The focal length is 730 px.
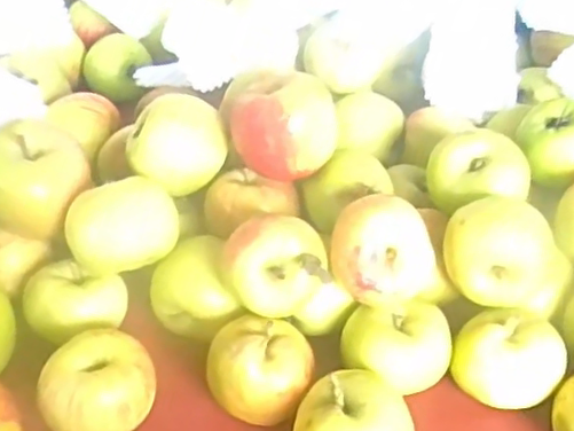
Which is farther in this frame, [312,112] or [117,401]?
[312,112]

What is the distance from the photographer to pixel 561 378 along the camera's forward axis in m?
0.421

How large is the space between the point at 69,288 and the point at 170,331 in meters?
0.068

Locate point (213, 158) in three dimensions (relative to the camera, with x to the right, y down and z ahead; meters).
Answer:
(-0.049, -0.038, 0.482)

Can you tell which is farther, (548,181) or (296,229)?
(548,181)

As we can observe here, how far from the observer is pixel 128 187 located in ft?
1.401

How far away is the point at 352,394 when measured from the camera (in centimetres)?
38.4

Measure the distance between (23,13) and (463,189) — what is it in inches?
16.37

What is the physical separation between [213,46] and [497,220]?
33.9 centimetres

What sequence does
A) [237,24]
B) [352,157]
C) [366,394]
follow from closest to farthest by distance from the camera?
[366,394], [352,157], [237,24]

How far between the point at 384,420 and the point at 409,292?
2.98 inches

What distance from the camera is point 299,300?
42.0 centimetres

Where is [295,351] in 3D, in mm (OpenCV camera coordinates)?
(4, 76, 406)

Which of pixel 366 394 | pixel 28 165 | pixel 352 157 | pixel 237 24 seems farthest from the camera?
pixel 237 24

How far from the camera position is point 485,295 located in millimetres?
423

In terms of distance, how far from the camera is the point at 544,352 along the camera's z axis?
41.5 cm

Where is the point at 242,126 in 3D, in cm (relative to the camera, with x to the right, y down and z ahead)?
(-2.8, -5.5, 44.9)

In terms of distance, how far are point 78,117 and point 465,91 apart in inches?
11.71

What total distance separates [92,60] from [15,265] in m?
0.238

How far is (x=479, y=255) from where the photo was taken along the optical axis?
1.368 feet

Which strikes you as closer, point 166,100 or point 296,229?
point 296,229

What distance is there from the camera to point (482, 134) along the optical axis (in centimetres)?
47.9

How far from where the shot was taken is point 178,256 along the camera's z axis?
0.448 meters
